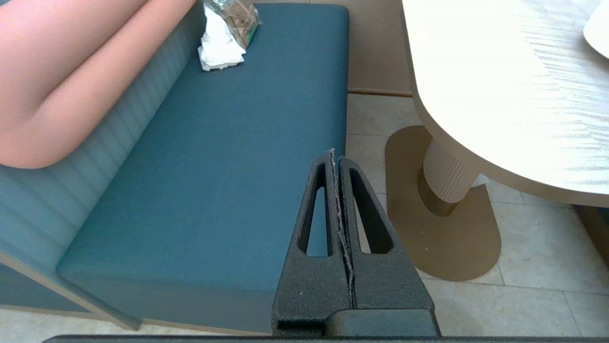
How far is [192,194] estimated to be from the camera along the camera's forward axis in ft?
2.221

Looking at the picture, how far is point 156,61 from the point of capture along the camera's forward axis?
2.836 feet

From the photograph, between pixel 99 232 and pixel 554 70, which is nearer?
pixel 554 70

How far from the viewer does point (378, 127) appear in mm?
1440

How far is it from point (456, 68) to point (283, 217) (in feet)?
1.328

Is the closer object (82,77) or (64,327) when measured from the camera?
(82,77)

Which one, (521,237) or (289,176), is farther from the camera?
(521,237)

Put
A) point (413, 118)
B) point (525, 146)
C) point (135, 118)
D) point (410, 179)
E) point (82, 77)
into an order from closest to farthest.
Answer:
1. point (525, 146)
2. point (82, 77)
3. point (135, 118)
4. point (410, 179)
5. point (413, 118)

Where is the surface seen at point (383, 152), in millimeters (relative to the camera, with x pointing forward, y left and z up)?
(1338, -333, 103)

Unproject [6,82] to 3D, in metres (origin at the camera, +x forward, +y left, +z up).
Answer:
(0.446, 0.437, 0.136)

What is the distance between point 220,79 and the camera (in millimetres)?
963

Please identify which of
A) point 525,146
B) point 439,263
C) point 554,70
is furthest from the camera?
point 439,263

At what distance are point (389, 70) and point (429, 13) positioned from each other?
1.008m

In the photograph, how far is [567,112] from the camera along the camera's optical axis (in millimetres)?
384

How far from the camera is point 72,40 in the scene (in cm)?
54.2

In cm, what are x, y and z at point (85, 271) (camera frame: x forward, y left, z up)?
(60.0, 43.3, -18.7)

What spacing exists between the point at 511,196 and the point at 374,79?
0.831 metres

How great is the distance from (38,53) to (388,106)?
135.7 centimetres

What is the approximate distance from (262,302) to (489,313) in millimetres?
723

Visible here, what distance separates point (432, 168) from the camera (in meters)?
1.024

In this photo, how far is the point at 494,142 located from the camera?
34.6 cm

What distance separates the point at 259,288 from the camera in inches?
22.02

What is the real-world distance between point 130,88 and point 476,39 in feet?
2.516
